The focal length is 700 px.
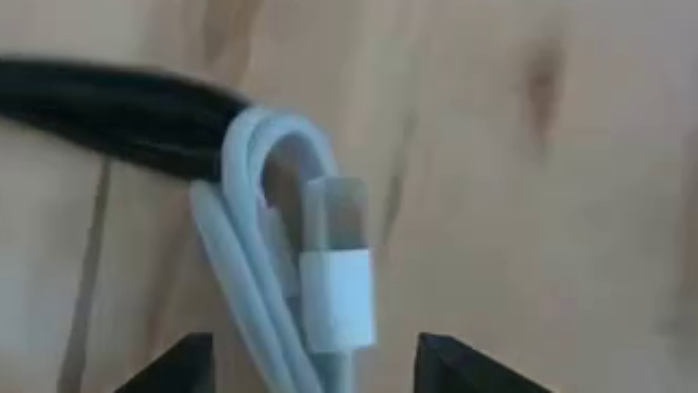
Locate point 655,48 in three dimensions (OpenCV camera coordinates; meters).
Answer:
(0.065, -0.031, 0.163)

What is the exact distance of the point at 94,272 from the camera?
0.408 ft

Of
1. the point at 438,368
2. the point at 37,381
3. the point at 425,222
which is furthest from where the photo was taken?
the point at 425,222

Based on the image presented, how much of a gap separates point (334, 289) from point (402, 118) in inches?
1.71

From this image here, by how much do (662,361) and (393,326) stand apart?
0.187ft

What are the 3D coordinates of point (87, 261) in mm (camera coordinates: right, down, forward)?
(-48, 12, 124)

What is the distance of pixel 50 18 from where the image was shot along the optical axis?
13.0 cm

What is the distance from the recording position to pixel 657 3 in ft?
0.54

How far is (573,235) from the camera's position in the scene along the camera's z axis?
150mm

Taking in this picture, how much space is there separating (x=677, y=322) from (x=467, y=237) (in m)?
0.05

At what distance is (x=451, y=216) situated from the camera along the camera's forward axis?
144mm

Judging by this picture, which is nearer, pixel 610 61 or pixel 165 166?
pixel 165 166

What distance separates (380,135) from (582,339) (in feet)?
0.19

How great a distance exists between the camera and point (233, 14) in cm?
14.0

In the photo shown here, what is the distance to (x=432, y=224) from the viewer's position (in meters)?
0.14

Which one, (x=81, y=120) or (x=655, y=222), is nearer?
(x=81, y=120)

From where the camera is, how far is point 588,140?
155 millimetres
